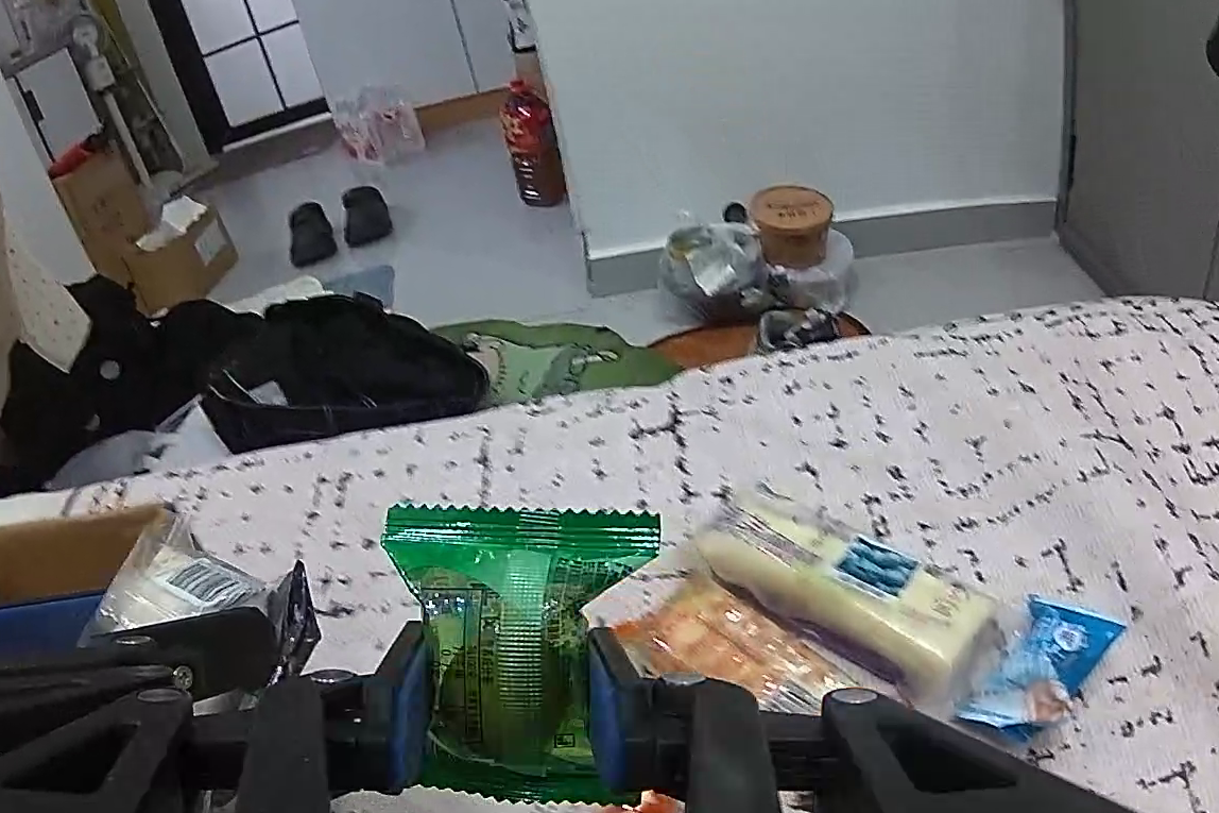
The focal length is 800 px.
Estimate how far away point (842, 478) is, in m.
0.334
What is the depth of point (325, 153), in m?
2.545
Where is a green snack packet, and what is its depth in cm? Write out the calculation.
Position in the image: (503, 583)
Edge pixels: (514, 795), (522, 510)
Size in pixels = √((522 − 514)² + (795 − 510)²) = 285 px
Real size ≈ 5.0 cm
Depth = focal length × real size ÷ size in pixels = 800 × 5.0 ÷ 285 = 14.0 cm
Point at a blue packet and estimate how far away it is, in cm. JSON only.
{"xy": [1034, 683], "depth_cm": 21.3}
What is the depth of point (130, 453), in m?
1.224
